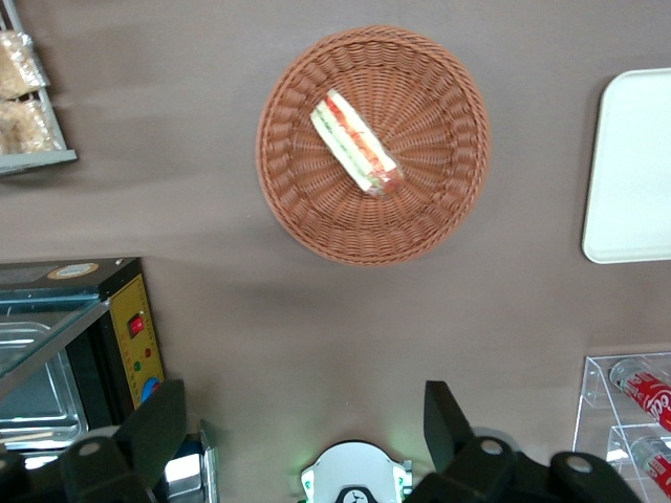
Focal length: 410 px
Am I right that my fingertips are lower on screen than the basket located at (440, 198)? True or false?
True.
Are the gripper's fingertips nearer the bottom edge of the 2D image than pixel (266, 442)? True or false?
False.
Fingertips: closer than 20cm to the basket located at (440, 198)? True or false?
False.
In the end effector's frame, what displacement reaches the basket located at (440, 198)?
Right: 15.6cm / up: 6.5cm / forward: 41.5cm.
